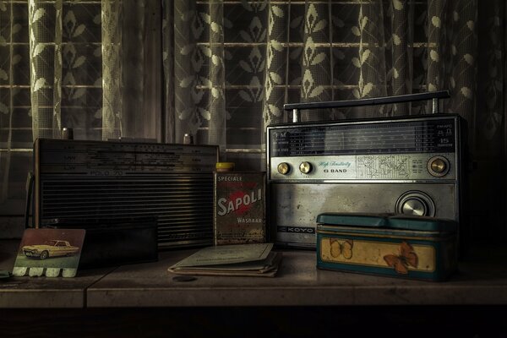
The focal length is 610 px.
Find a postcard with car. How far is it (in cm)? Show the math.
Position in the image: (49, 252)
Edge pixels: (16, 259), (82, 244)
Apparent size = sqrt((82 - 16)^2 + (259 - 244)^2) = 68 px
True size: about 9.6 cm
Distance = focal length * true size / apparent size = 610 * 9.6 / 68 = 86.1 cm
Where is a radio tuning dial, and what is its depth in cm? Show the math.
Position in the image: (416, 204)
Edge pixels: (396, 201), (434, 207)
Apparent size = sqrt((434 - 396)^2 + (207 - 201)^2) = 38 px
True size: about 5.9 cm
Distance = focal length * true size / apparent size = 610 * 5.9 / 38 = 94.7 cm
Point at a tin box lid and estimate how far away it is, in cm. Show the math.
Position in the image: (388, 221)
Edge pixels: (317, 218), (455, 225)
Apparent size = sqrt((455 - 317)^2 + (225 - 218)^2) = 138 px
True size: about 18.9 cm
Distance = focal length * true size / apparent size = 610 * 18.9 / 138 = 83.5 cm
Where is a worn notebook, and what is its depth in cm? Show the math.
Position in the image: (231, 261)
Edge pixels: (169, 268), (280, 258)
Apparent size = sqrt((280 - 169)^2 + (268 - 258)^2) = 111 px
True size: about 15.9 cm
Distance = focal length * true size / apparent size = 610 * 15.9 / 111 = 87.4 cm
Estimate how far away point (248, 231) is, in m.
1.010
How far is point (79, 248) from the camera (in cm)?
86.6
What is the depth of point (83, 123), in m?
1.223
